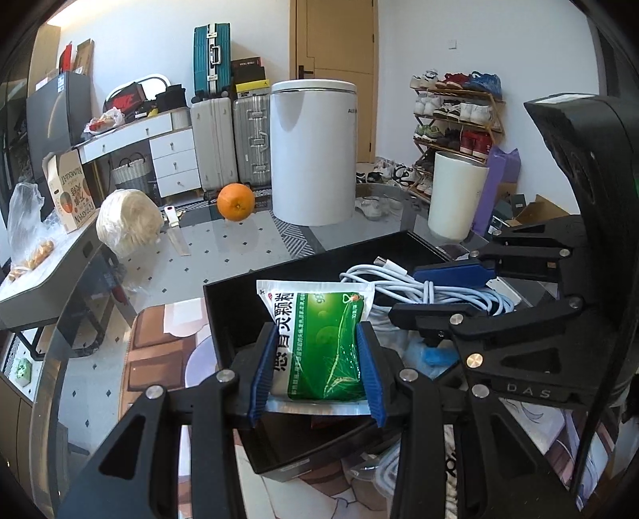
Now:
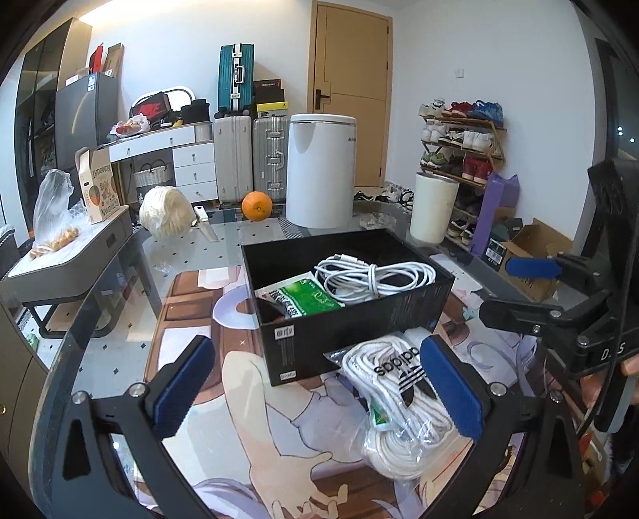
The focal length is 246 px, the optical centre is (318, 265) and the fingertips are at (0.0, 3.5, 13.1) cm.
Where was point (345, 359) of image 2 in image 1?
[381, 468]
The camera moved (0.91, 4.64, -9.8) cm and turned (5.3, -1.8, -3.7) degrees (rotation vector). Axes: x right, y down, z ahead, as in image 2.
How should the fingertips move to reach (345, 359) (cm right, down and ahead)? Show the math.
Same point in image 1: (381, 468)
Lens distortion: too large to triangulate
Depth by eye ≈ 16.5 cm
Right of the camera ≈ 1.9 cm
Down from the camera ≈ 6.7 cm
From the fingertips = (right, down, depth) - fingertips = (1.9, 6.7, 16.5) - (0.0, 3.5, 13.1) = (1.9, 3.2, 3.4) cm
Between the fingers? no
